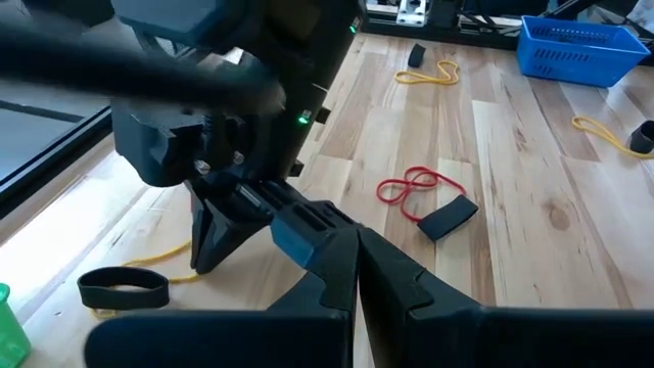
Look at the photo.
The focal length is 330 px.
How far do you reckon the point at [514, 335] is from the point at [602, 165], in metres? 0.424
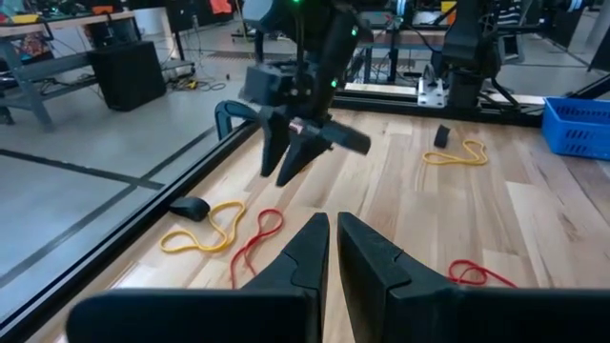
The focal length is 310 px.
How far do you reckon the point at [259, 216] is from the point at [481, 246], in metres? 0.248
